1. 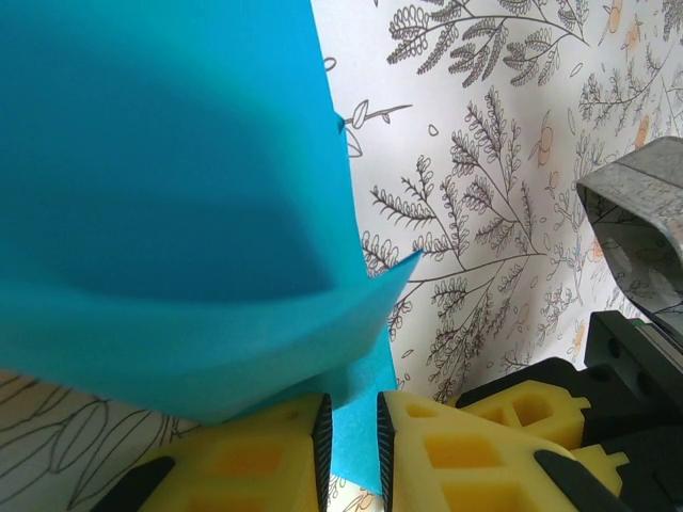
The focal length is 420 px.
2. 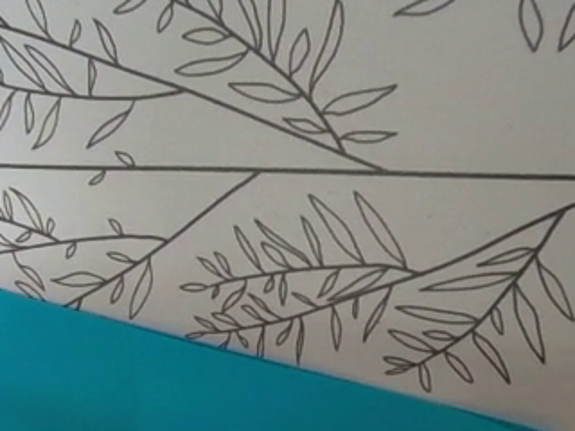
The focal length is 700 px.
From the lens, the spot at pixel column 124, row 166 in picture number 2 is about 9.4cm away.
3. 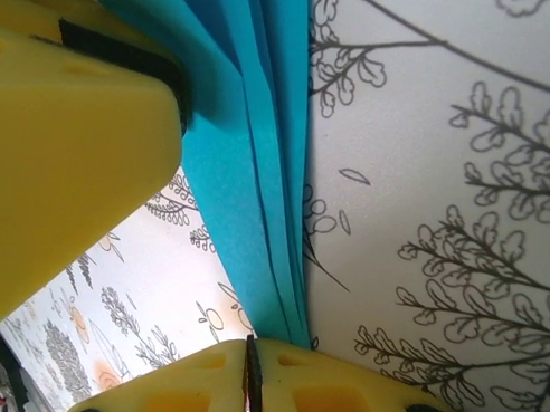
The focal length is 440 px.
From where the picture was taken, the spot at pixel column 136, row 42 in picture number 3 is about 7.4cm away.
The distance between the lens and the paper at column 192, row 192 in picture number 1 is 5.8cm.
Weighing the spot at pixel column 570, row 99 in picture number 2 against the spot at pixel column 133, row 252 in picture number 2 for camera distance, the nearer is the spot at pixel column 570, row 99 in picture number 2.
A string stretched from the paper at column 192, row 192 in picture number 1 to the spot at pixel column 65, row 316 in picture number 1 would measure 2.3cm.
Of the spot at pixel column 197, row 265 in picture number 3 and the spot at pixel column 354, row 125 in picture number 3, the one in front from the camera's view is the spot at pixel column 354, row 125 in picture number 3.
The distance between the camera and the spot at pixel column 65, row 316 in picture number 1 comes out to 5.2cm.
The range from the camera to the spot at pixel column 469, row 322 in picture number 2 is 8.0cm.
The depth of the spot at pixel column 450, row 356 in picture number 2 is 8.2cm.
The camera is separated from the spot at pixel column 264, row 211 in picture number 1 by 6.7cm.
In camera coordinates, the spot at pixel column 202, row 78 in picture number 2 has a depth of 8.8cm.
